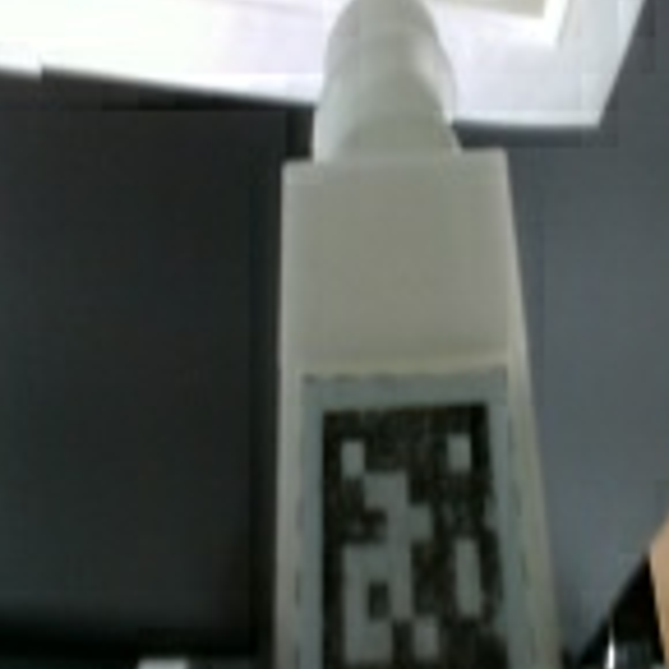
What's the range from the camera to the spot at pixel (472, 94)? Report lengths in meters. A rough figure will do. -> Roughly 0.22 m from the viewpoint.
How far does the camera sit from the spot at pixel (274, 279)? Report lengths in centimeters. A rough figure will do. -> It's roughly 30 cm from the lens.
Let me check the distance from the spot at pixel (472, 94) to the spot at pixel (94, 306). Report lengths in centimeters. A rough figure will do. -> Around 17 cm, point to point.
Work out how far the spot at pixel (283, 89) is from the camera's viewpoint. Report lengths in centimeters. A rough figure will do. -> 21 cm from the camera.
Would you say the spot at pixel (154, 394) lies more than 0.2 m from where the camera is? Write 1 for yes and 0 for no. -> 1
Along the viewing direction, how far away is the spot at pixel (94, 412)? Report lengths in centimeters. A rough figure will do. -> The spot at pixel (94, 412) sits about 35 cm away.
